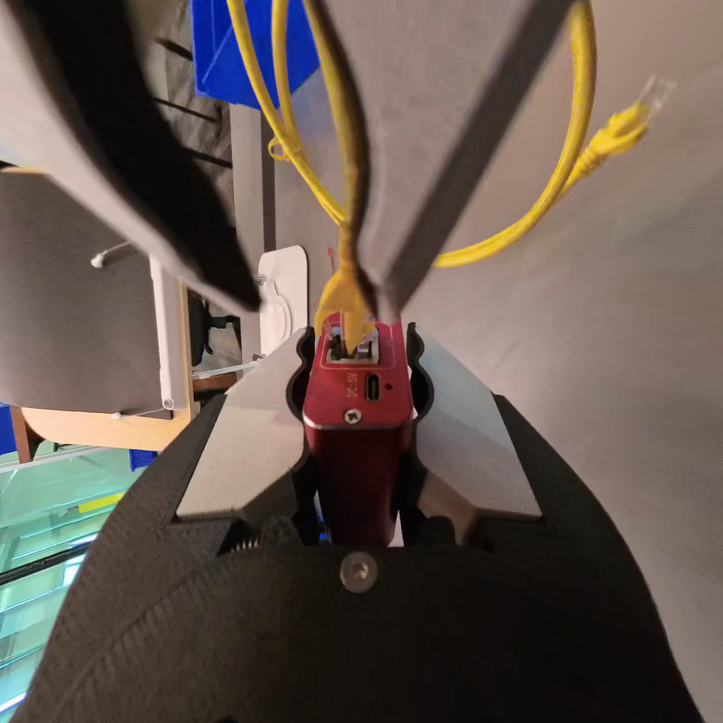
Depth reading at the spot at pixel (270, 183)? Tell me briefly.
Looks like 48.9 cm.
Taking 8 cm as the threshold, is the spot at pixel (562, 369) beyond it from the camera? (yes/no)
yes
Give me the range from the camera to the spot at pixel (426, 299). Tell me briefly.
Looks like 28.0 cm.
